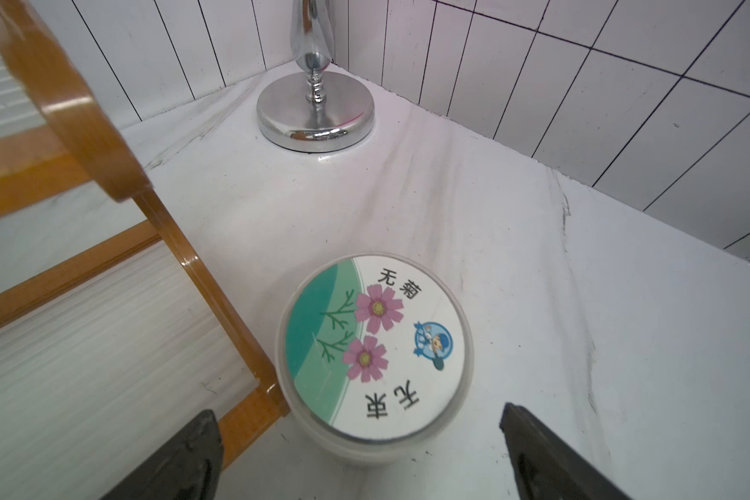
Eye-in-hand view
How far should the fingers shift up or down, in the wrist frame, to be in line with the seed container seen at (377,350)? Use a full sentence. On the wrist cam picture, the seed container seen at (377,350) is away from where the fingers aim, vertically, by 0.7 centimetres up.
Compute the distance along the gripper's forward axis from the finger tips to the seed container seen at (377,350). Use a full sentence. Looking down the gripper's axis, the fingertips are behind the seed container seen at (377,350) by 2.2 centimetres.
What is the lateral distance, with direction, from the gripper tips to the seed container seen at (377,350)? Use a full sentence. Relative to the jaws, the side-to-side position of the seed container seen at (377,350) is 0.8 centimetres right.
